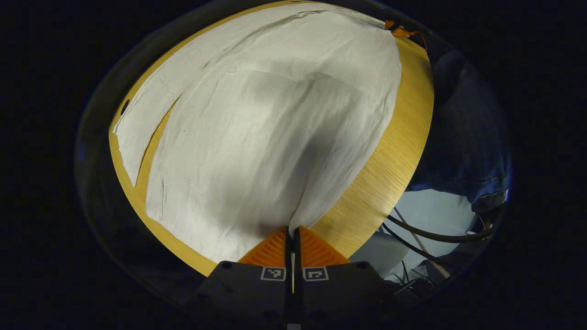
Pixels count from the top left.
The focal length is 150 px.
* **the point at (224, 123) depth (from camera):** 12.9 centimetres
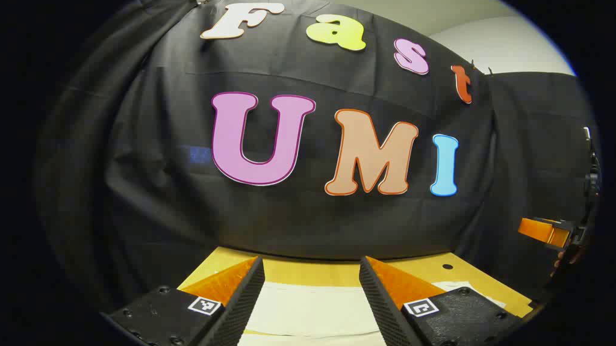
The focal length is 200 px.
* **the matte black cloth wall near (316, 208) depth (from camera):** 50.0 centimetres
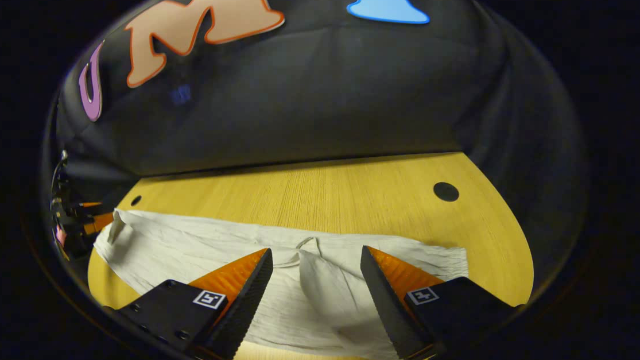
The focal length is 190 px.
* **the point at (464, 219) depth (from camera):** 24.5 centimetres
